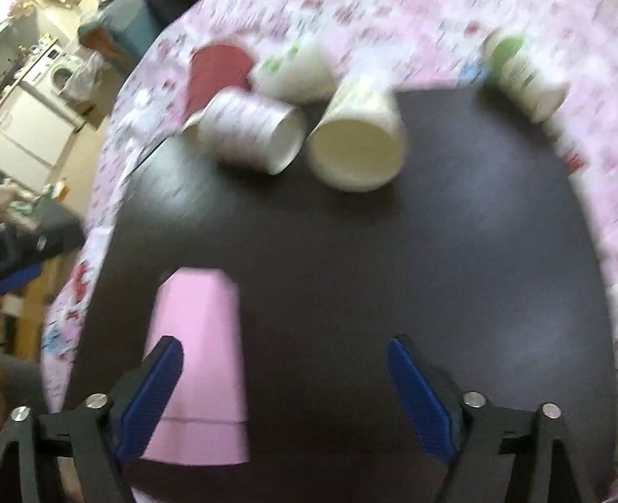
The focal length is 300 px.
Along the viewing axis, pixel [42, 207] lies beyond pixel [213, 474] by 91.4 cm.
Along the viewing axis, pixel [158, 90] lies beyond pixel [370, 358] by 22.3 cm.
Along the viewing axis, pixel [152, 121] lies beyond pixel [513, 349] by 21.3 cm.
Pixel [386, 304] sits 19.7 cm from the camera.
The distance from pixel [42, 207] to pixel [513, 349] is 179.9 cm.
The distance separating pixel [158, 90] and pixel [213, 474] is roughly 53.4 cm.
